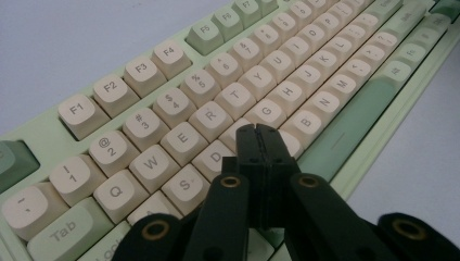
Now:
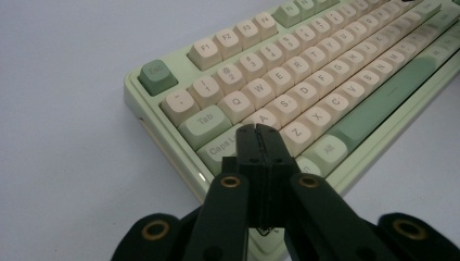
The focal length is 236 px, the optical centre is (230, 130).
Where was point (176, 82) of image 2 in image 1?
[37, 165]
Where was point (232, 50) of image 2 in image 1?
[121, 104]
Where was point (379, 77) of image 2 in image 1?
[321, 120]
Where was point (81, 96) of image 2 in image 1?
out of view
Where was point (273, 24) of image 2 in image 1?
[182, 55]
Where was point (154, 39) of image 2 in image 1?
[47, 79]
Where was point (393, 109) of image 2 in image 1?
[340, 166]
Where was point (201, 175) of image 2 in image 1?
out of view
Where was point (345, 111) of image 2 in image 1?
hidden
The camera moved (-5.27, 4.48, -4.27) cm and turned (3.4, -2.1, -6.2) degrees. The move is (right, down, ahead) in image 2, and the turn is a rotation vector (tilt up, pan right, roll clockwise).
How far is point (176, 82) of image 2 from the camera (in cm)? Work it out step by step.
Match in image 1: (37, 165)
Lens distortion: small
Corrected for the turn = (37, 165) rotated by (-3.4, 2.1, 6.2) degrees = (46, 158)
Parallax in x = 46 − 176 = -130 px
Pixels from centre = 46 − 230 = -184 px
Depth = (focal length × move right − pixels from centre × move ahead) ÷ parallax = (236 × (-5.27) − (-184) × (-4.27)) ÷ (-130) = (-1243.72 − 785.68) ÷ (-130) = -2029.4 ÷ (-130) = 15.6 cm
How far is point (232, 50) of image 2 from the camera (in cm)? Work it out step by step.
Match in image 1: (121, 104)
Lens distortion: small
Corrected for the turn = (121, 104) rotated by (-3.4, 2.1, 6.2) degrees = (135, 107)
Parallax in x = 135 − 232 = -97 px
Pixels from centre = 135 − 230 = -95 px
Depth = (focal length × move right − pixels from centre × move ahead) ÷ parallax = (236 × (-5.27) − (-95) × (-4.27)) ÷ (-97) = (-1243.72 − 405.65) ÷ (-97) = -1649.37 ÷ (-97) = 17.0 cm
